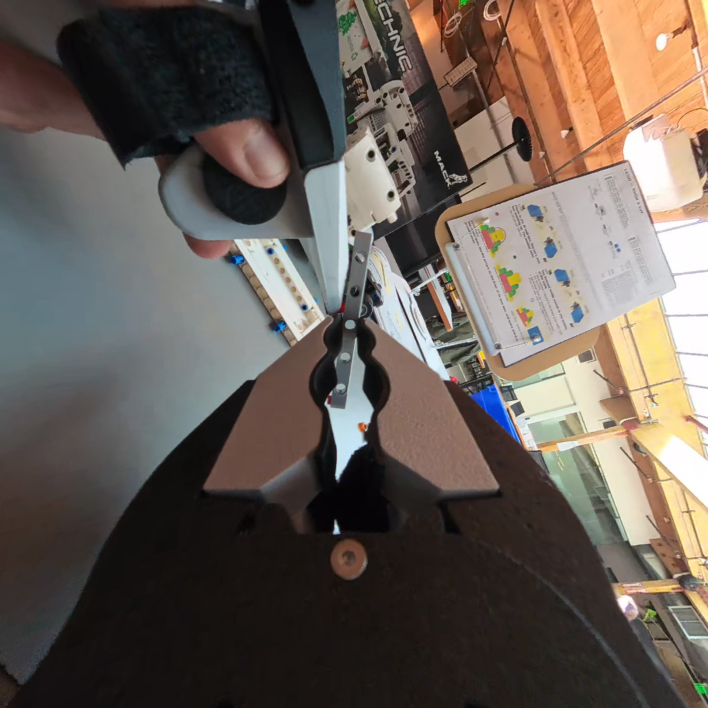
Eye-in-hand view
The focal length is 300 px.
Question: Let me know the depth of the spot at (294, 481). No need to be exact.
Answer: About 0.07 m from the camera.

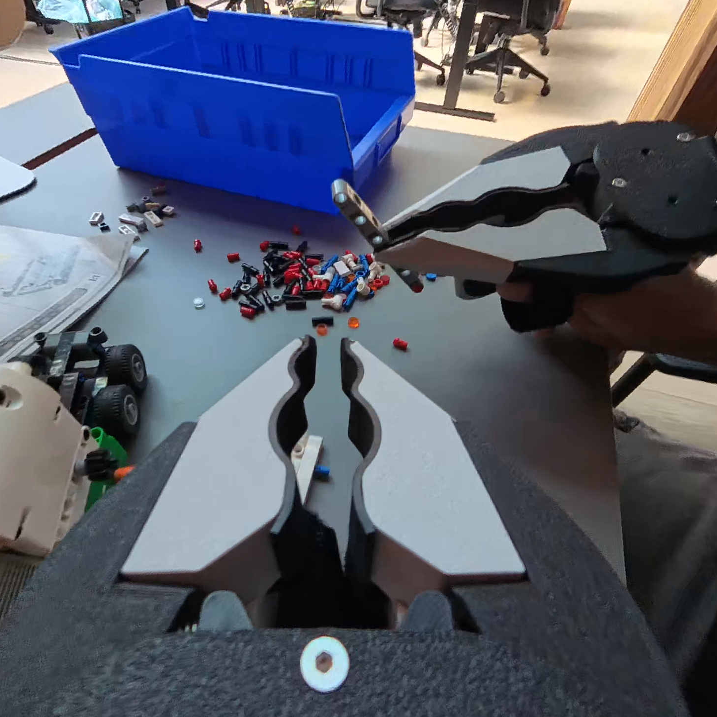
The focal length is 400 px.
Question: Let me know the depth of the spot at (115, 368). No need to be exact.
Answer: About 0.22 m from the camera.

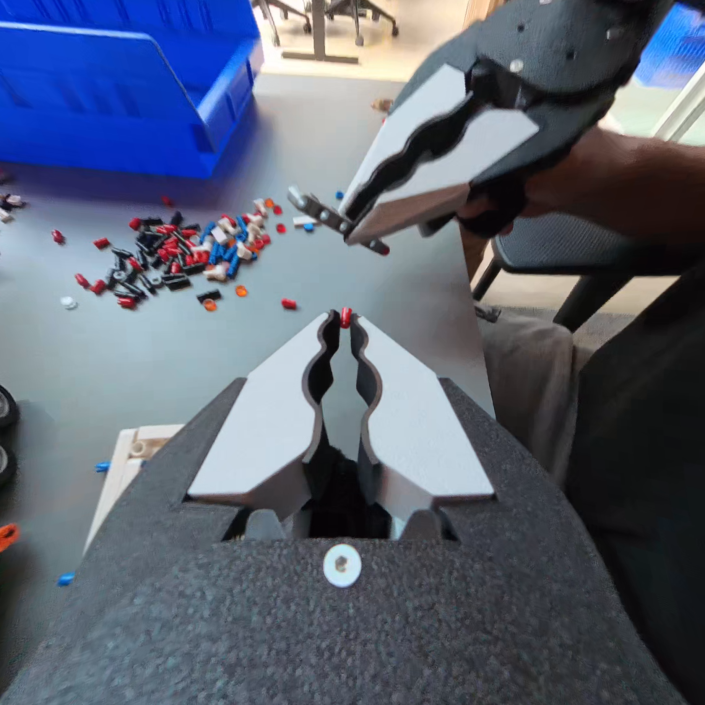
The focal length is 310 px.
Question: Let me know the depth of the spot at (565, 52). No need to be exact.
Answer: About 0.15 m from the camera.

